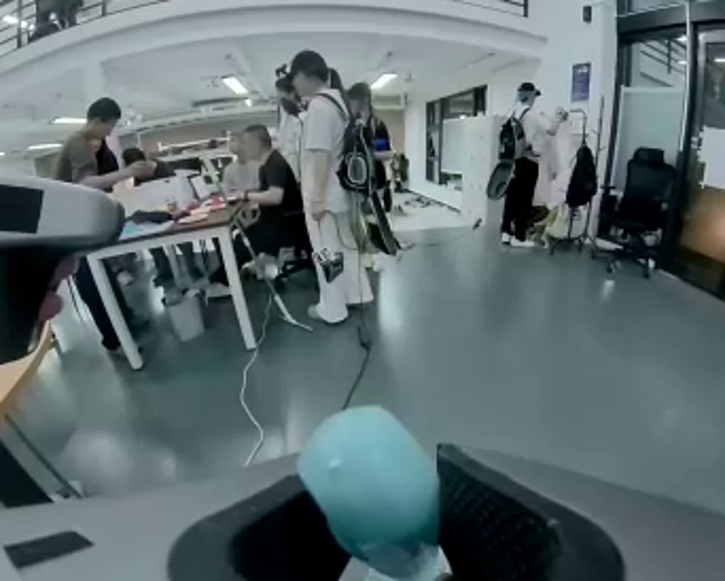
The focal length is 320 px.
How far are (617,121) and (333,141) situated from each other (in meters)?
3.160

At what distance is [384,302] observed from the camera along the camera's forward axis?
2271 mm

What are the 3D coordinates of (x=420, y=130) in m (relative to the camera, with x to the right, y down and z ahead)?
(0.992, -2.895, 5.330)

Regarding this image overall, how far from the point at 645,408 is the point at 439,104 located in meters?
5.596

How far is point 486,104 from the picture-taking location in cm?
422.4

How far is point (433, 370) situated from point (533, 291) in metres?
1.201

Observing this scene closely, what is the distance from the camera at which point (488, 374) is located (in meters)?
1.501

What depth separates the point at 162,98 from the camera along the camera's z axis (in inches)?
174.20

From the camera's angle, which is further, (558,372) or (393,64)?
(393,64)

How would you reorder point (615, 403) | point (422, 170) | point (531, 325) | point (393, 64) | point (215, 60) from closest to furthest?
1. point (615, 403)
2. point (531, 325)
3. point (215, 60)
4. point (393, 64)
5. point (422, 170)

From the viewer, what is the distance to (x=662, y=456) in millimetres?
877

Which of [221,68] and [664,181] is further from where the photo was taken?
[221,68]

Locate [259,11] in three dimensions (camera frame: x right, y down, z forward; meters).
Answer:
(-1.120, -2.751, 2.578)

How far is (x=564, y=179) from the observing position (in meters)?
2.795

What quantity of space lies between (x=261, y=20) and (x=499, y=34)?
102.65 inches

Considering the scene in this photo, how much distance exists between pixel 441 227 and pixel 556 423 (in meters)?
3.027

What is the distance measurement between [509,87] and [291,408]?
460.7 cm

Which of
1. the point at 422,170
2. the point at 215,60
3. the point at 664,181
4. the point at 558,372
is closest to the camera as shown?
the point at 558,372

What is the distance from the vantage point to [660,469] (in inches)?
32.89

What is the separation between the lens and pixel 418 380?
4.993 ft

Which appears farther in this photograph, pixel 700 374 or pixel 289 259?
pixel 289 259

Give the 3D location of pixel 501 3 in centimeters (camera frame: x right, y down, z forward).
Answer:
(151.7, -342.8, 277.6)

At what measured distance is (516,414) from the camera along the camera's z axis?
1.255 metres
